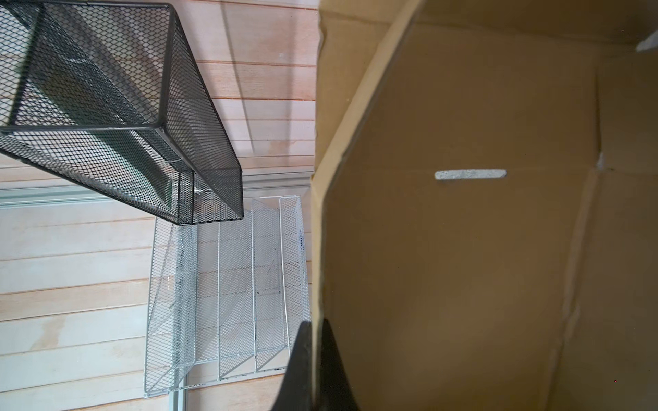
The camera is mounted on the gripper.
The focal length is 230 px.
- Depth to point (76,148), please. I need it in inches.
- 8.2 in
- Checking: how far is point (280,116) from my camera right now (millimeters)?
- 418 mm
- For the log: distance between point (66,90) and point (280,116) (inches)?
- 10.8 in
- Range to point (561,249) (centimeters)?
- 16.0 cm
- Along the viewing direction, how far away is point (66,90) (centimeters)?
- 19.5 cm
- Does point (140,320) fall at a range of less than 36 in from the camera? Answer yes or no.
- yes
